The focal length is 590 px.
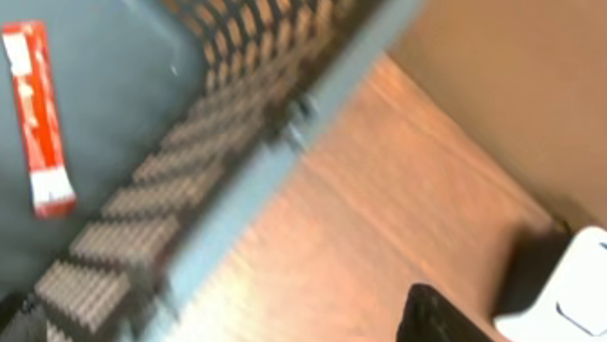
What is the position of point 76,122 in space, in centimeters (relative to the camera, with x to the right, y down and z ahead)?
(-18.6, -3.9, 46.0)

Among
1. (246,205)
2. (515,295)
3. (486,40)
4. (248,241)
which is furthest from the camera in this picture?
(515,295)

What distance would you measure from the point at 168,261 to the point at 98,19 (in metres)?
0.32

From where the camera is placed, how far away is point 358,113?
25.05 inches

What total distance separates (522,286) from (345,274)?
18.8 cm

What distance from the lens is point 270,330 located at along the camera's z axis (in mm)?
546

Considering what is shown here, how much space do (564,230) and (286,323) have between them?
0.37 m

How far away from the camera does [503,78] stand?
62.2 cm

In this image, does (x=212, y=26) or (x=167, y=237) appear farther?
(x=212, y=26)

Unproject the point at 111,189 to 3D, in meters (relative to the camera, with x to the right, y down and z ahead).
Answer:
(-0.157, 0.015, 0.465)

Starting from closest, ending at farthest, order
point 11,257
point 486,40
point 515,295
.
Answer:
point 11,257
point 486,40
point 515,295

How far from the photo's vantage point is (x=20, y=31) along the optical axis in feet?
1.46

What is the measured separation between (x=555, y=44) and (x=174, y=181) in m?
0.39

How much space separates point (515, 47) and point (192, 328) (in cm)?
39.5

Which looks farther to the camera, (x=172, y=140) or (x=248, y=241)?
(x=248, y=241)

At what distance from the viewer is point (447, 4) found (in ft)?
1.93

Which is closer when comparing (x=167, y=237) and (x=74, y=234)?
(x=167, y=237)

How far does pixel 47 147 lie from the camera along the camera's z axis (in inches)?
17.49

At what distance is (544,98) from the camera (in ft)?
2.01

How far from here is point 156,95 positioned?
0.49 meters

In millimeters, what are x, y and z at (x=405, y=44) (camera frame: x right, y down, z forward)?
(109, -139, 659)

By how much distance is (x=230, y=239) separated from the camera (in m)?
0.24

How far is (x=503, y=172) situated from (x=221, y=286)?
36.5 cm
